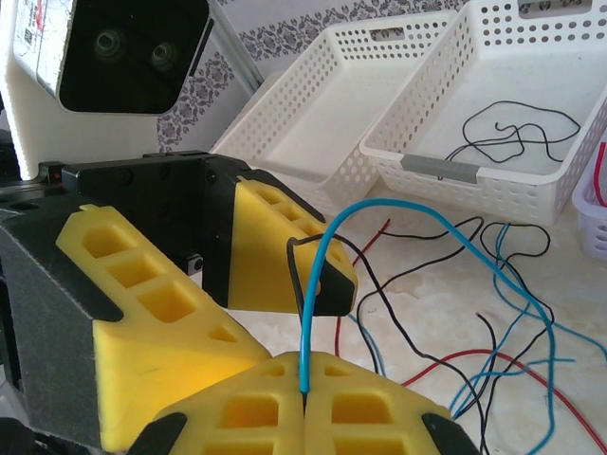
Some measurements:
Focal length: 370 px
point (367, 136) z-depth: 43 cm
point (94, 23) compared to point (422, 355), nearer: point (94, 23)
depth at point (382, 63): 65 cm
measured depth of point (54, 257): 8 cm
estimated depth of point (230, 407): 7 cm
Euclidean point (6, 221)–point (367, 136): 39 cm
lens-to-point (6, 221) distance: 8 cm
